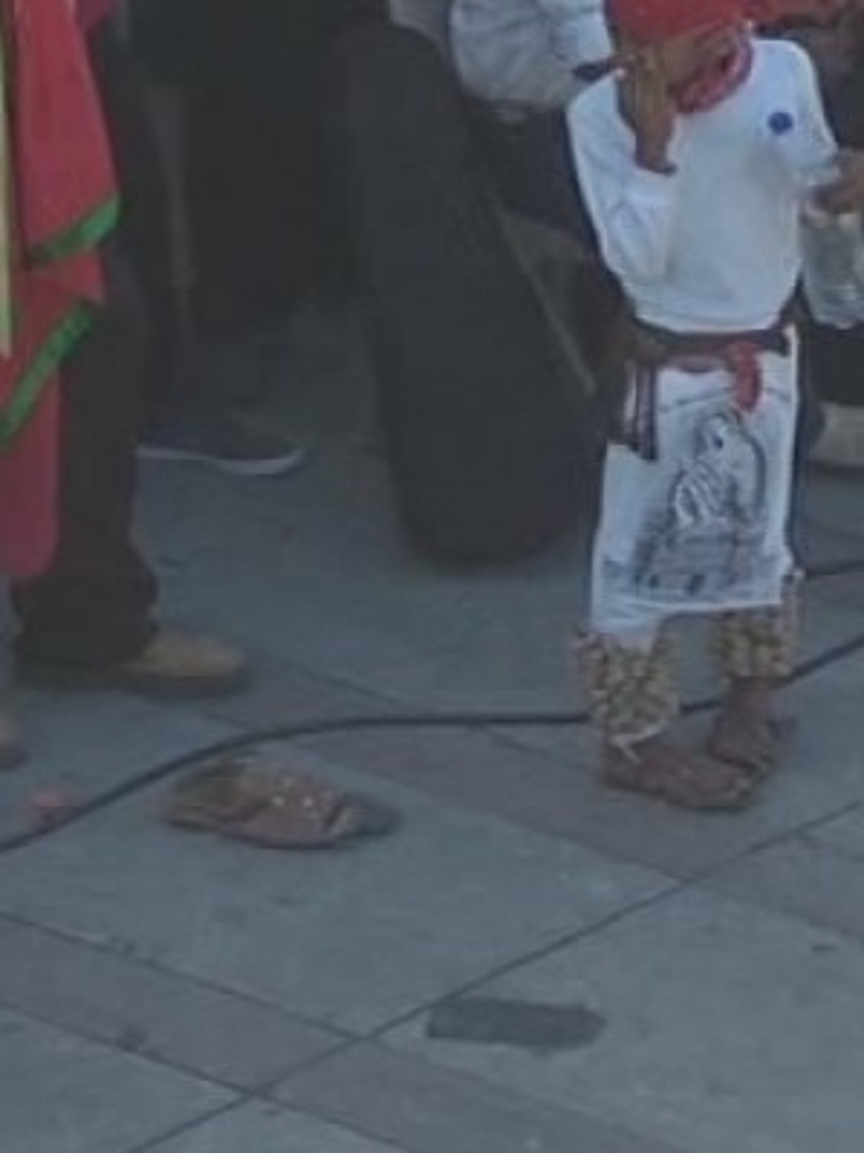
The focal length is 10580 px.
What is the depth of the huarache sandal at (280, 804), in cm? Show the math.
Opposite edges: (175, 783), (390, 830)
Real size ≈ 28.3 cm
Size in the image = sqrt((390 - 175)^2 + (830 - 783)^2) = 220 px
Depth = focal length * real size / size in the image = 10580 * 28.3 / 220 = 1361.0 cm
